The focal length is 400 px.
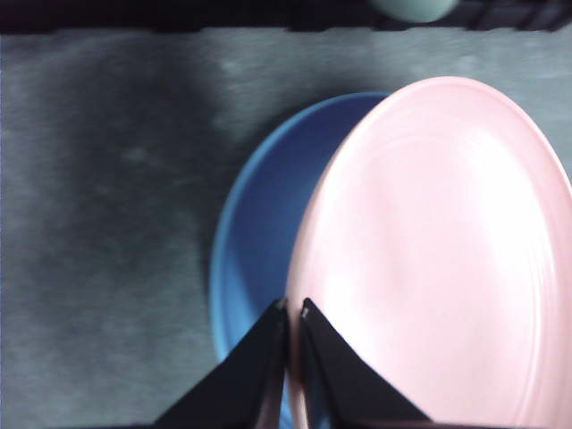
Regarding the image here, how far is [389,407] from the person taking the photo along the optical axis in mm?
71

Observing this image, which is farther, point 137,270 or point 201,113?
point 201,113

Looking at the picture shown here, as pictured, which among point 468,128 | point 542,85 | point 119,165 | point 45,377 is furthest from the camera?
point 542,85

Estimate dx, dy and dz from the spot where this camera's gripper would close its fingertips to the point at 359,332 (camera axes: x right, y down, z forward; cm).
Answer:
(2.6, 1.7, 3.9)

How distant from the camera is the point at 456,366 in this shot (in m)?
0.20

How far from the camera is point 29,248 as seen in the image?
0.16 m

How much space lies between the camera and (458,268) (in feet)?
0.68

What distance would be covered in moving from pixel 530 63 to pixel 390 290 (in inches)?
9.59

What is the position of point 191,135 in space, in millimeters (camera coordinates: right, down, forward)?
(-49, -39, 198)

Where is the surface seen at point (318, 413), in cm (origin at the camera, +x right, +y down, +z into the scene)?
(0.6, 4.3, 8.8)

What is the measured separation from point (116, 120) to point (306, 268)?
117 millimetres

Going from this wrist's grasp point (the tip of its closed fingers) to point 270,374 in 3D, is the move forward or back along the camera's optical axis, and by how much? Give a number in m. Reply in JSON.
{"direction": "back", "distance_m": 0.034}

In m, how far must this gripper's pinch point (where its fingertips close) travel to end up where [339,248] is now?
0.04

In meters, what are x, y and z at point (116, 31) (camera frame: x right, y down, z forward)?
(-0.083, -0.086, 0.191)

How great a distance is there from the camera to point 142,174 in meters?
0.19

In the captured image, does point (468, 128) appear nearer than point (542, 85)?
Yes

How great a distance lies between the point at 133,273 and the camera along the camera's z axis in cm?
17.8

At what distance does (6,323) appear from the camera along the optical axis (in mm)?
158

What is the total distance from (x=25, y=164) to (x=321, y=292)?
132 mm

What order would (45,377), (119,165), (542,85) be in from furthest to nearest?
(542,85)
(119,165)
(45,377)

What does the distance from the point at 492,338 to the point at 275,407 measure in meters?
0.16

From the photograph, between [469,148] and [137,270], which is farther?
[469,148]

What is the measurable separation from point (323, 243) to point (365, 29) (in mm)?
163

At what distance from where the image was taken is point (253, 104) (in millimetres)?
213

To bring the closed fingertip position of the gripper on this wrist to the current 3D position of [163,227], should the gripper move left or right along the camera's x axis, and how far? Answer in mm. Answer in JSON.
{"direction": "left", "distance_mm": 60}

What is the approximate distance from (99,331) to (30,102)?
10.1 cm

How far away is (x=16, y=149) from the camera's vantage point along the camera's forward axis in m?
0.17
